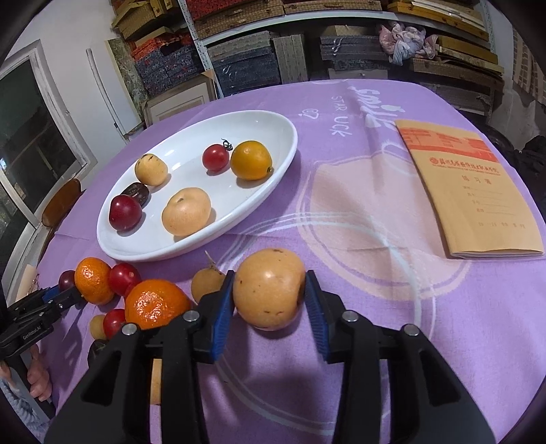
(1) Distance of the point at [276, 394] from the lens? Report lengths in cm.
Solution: 8.8 cm.
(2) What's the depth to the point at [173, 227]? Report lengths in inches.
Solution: 6.0 in.
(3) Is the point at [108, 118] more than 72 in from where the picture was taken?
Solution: No.
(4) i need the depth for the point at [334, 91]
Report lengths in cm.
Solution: 37.0 cm.
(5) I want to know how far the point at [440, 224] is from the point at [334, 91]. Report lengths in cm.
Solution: 37.9 cm.
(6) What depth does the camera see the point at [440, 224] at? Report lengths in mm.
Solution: 124 mm.
